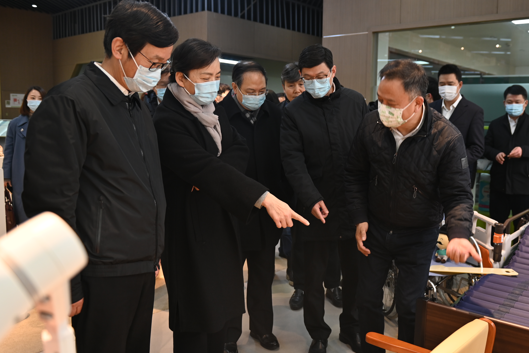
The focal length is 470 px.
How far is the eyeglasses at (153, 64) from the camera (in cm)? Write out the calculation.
Edge pixels: (127, 50), (170, 63)
Physical span ≈ 13.5 cm
Span in the image = sqrt((170 - 127)^2 + (63 - 50)^2) = 45 px
Depth = focal length * physical span / span in the image = 470 * 13.5 / 45 = 141.0 cm
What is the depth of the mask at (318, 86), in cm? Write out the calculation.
Edge pixels: (305, 88), (330, 84)
Physical span ≈ 13.2 cm
Span in the image = sqrt((330 - 305)^2 + (88 - 84)^2) = 25 px
Depth = focal length * physical span / span in the image = 470 * 13.2 / 25 = 248.2 cm
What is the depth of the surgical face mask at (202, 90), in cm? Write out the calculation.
Edge pixels: (188, 92), (217, 92)
Physical span ≈ 12.1 cm
Span in the image = 217 - 188 = 29 px
Depth = focal length * physical span / span in the image = 470 * 12.1 / 29 = 196.1 cm
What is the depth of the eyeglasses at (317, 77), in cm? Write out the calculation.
Edge pixels: (301, 79), (330, 74)
Physical span ≈ 14.2 cm
Span in the image = sqrt((330 - 301)^2 + (79 - 74)^2) = 29 px
Depth = focal length * physical span / span in the image = 470 * 14.2 / 29 = 230.1 cm
